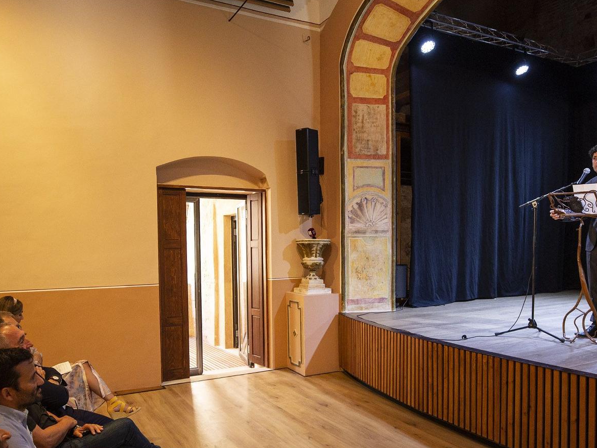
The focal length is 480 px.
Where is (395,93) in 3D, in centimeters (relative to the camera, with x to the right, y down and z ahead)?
(112, -149, 575)

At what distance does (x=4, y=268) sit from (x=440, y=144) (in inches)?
216

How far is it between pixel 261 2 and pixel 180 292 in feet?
10.9

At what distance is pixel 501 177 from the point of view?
24.5 ft

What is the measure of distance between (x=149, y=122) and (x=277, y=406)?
306 centimetres

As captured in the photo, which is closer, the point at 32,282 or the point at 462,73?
the point at 32,282

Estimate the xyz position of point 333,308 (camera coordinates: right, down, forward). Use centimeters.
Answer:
(40, 97, 538)

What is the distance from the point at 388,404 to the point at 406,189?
3790 millimetres

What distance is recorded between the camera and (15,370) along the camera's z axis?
5.53ft

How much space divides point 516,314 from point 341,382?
220 centimetres

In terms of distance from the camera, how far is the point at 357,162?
5.42 metres

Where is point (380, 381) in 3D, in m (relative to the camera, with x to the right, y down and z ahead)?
(0.79, 1.52, 4.54)

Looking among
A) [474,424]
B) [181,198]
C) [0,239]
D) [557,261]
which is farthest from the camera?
[557,261]

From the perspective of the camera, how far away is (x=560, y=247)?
835cm

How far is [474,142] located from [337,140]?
275 cm

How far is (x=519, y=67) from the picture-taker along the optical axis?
756 centimetres

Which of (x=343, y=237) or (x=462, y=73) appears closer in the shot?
(x=343, y=237)

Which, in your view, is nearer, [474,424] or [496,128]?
[474,424]

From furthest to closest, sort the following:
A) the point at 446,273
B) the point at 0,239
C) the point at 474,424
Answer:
1. the point at 446,273
2. the point at 0,239
3. the point at 474,424

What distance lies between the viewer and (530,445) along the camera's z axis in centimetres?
310

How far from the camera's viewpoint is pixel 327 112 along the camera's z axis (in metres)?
5.72

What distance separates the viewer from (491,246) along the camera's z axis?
7289 millimetres

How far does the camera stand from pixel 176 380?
5.14m
